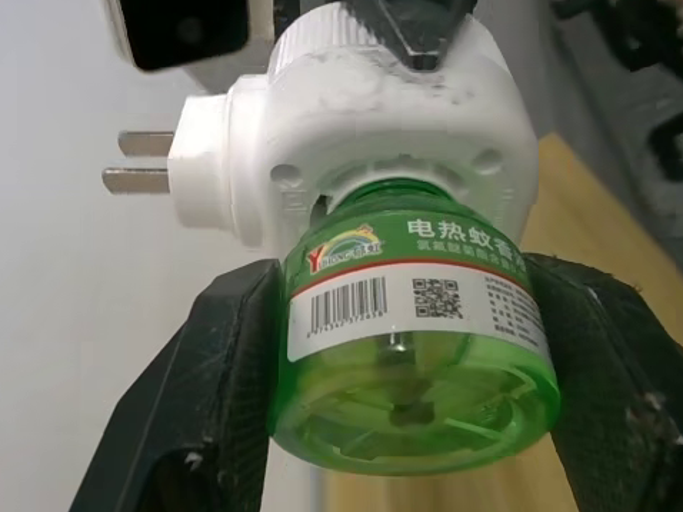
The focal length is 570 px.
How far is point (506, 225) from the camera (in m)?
0.11
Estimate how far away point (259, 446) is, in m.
0.07
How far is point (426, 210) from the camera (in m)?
0.09
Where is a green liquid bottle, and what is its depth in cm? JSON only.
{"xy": [417, 369], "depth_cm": 7.0}
